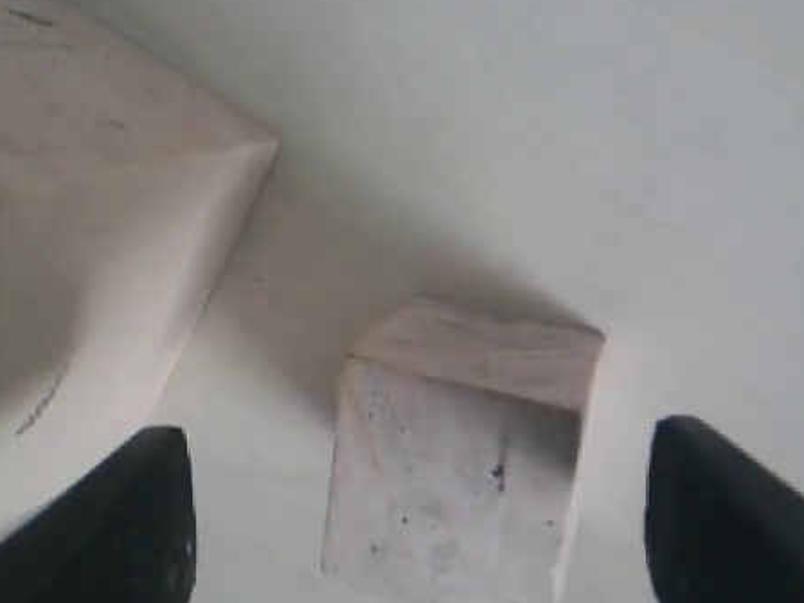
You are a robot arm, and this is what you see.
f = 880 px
Query: Side of the large pale wooden cube at pixel (45, 189) with respect to the end effector: left or right?
Result: Left.
Query: what correction lines the end effector up with the small pale wooden cube at pixel (461, 402)? horizontal and vertical
Result: 0.7 centimeters to the right, 0.3 centimeters up.
Query: remaining gripper advance to the small pale wooden cube at pixel (461, 402)?
Result: 1.7 centimeters.
Query: From where this photo was taken, how far away is the large pale wooden cube at pixel (45, 189)?
Result: 11.7 centimeters.
Query: Should the arm shift up or down, in the image from its camera, to be aimed at the large pale wooden cube at pixel (45, 189)?
Result: Up.
